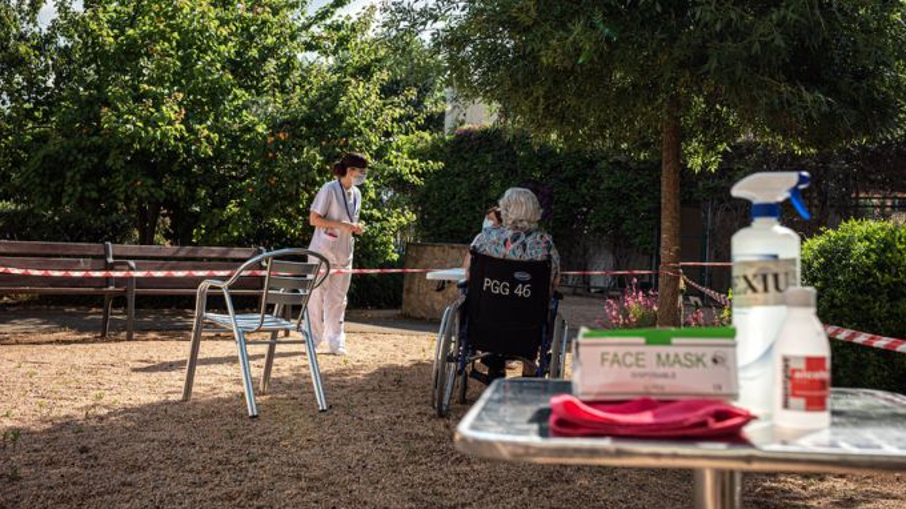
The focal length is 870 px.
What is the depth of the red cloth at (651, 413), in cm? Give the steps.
Edges: (549, 415), (752, 420)
Physical size ≈ 29.7 cm
Apparent size = √((752 - 549)² + (420 - 415)²) = 203 px
Distance = focal length · physical size / apparent size = 870 · 29.7 / 203 = 127.3 cm
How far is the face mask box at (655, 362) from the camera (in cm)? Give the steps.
Edges: (572, 363), (736, 362)
Physical size ≈ 25.6 cm
Apparent size = √((736 - 572)² + (363 - 362)²) = 164 px
Distance = focal length · physical size / apparent size = 870 · 25.6 / 164 = 135.8 cm
